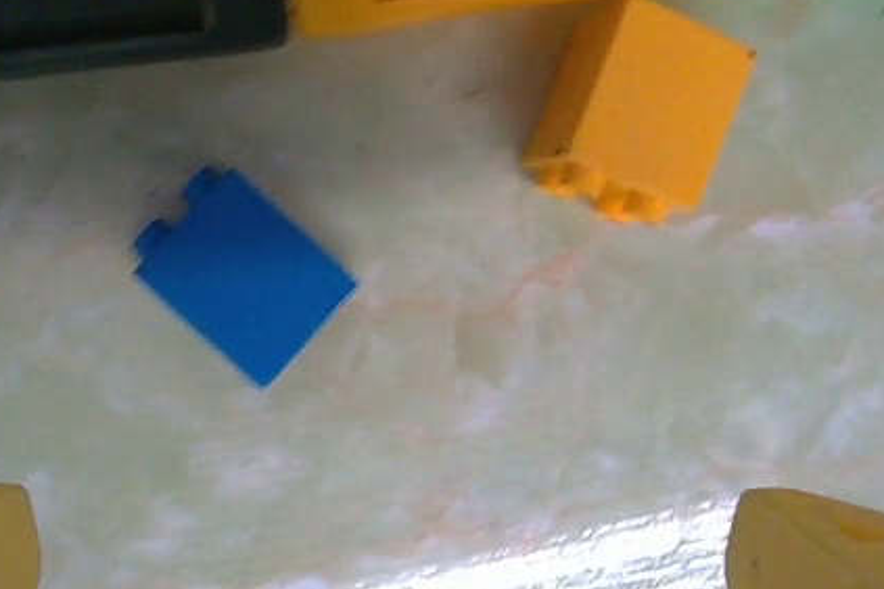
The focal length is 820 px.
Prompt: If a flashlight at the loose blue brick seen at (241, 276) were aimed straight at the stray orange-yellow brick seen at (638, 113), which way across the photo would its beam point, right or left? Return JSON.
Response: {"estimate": "right"}

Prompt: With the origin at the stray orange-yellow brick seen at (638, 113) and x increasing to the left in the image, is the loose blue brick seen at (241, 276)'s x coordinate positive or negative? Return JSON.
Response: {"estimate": "positive"}

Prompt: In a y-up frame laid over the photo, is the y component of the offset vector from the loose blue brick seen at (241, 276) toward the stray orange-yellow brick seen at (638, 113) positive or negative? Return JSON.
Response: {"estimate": "positive"}

